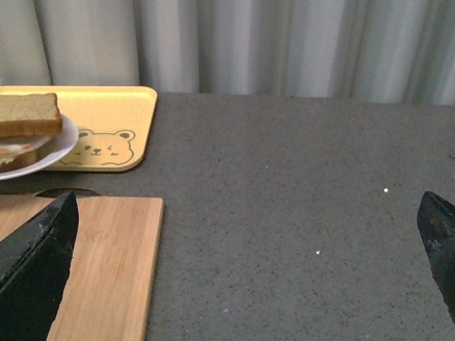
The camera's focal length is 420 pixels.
Q: To reach the cutting board seen at (102, 317), how far do I go left or right, up or down, forward or back?
A: Left: 96 mm, down: 261 mm, forward: 139 mm.
